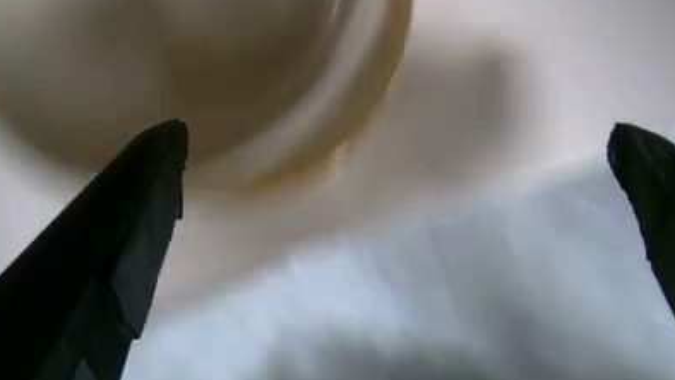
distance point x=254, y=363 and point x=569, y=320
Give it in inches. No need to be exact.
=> 14 in.
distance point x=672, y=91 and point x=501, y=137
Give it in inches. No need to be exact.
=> 2 in.
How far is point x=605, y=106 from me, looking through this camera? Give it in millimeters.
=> 181 mm.
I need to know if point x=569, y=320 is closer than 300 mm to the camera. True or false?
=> False.
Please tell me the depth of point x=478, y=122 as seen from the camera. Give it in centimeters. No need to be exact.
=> 20 cm.
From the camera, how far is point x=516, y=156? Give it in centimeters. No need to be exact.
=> 19 cm.
